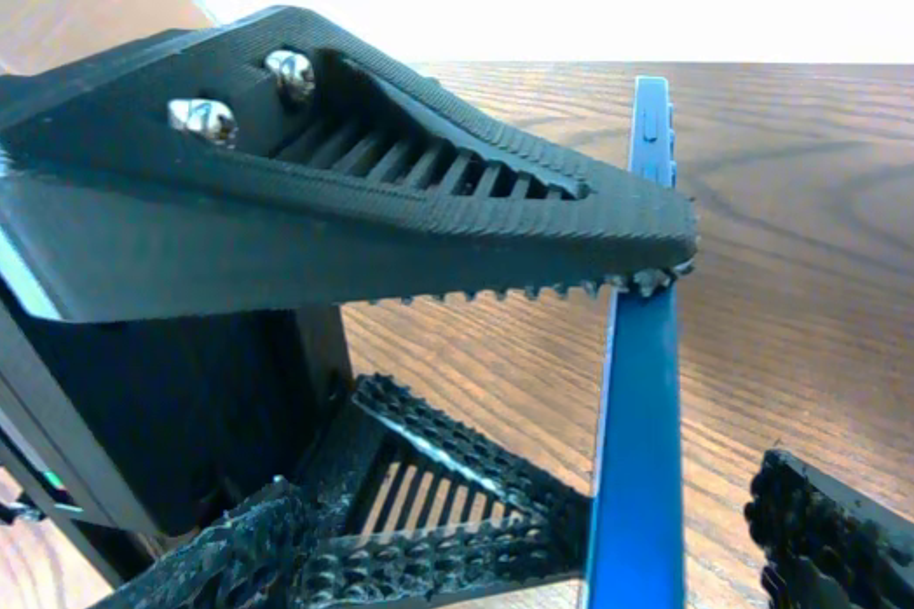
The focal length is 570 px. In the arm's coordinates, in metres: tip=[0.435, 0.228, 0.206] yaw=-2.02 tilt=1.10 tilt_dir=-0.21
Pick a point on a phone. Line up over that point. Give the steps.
Phone: pixel (642, 435)
Spot straight below the gripper: (570, 557)
Gap right in the image ≈ 0.029 m
Gap up in the image ≈ 0.002 m
Image right, in the arm's axes = (cos(yaw), sin(yaw)) = (cos(-2.02), sin(-2.02)) = (-0.434, -0.901)
Image up, in the arm's axes = (-sin(yaw), cos(yaw)) = (0.901, -0.434)
Move = gap right × image right + gap up × image up = 0.029 × (-0.434, -0.901) + 0.002 × (0.901, -0.434) = (-0.011, -0.027) m
Goal = tip + move = (0.435, 0.228) + (-0.011, -0.027) = (0.424, 0.201) m
Length of the move = √((-0.011)² + (-0.027)²) = 0.029 m
Lined up to begin with (within 0.02 m)? 0.029 ≥ 0.02, so no
